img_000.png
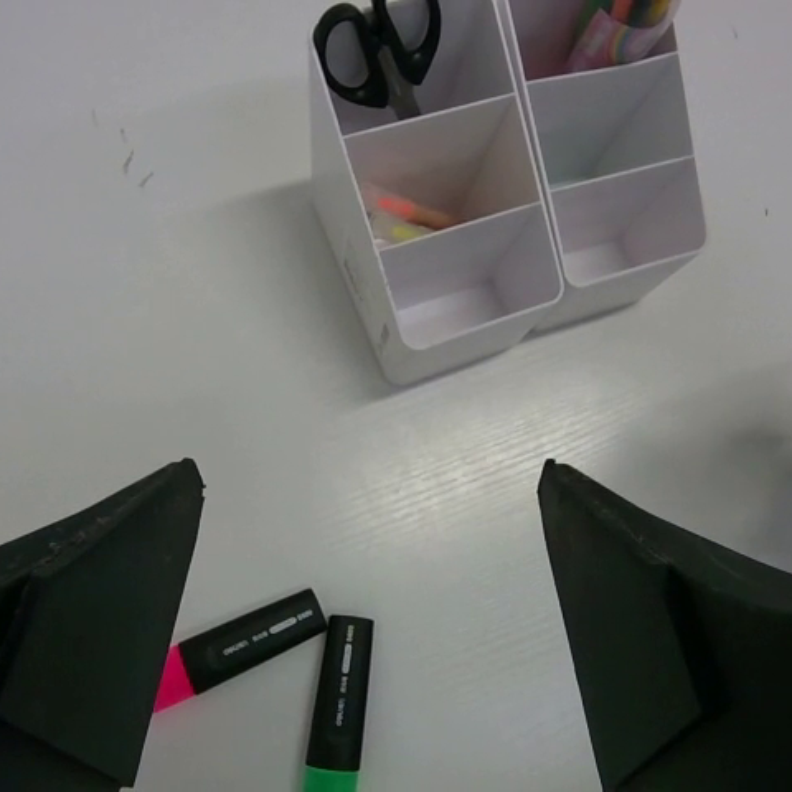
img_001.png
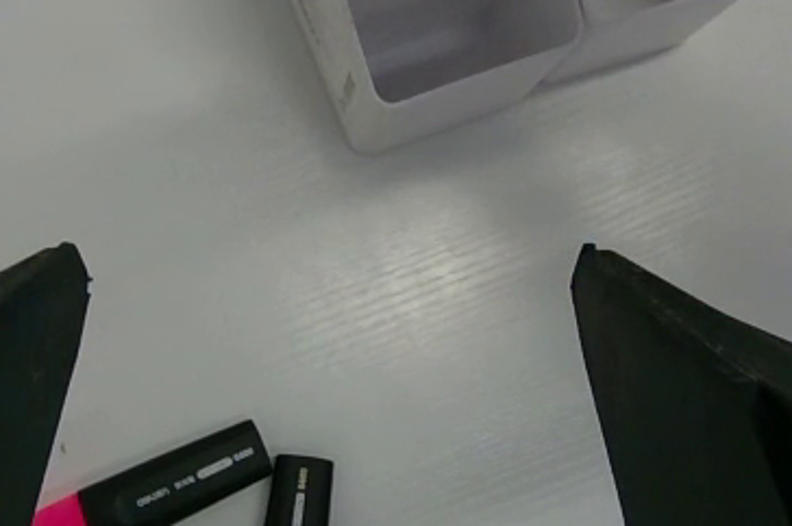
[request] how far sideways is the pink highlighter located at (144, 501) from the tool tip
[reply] Left: 3 in.
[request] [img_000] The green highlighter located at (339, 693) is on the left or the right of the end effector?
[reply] Left.
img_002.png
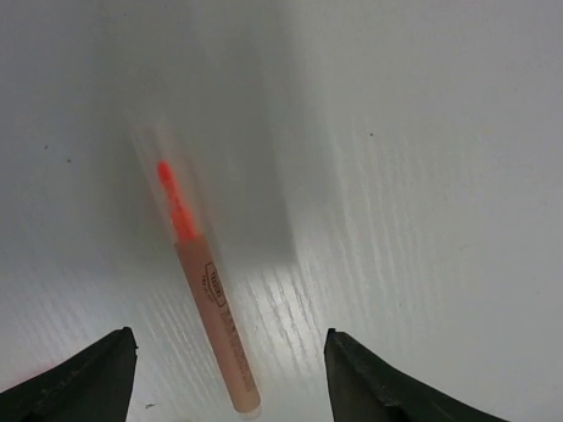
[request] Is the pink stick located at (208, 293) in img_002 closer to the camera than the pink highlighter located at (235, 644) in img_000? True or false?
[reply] True.
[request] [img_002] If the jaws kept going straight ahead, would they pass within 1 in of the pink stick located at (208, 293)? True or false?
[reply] True.
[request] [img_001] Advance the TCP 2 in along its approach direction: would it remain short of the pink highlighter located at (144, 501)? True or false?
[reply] False.
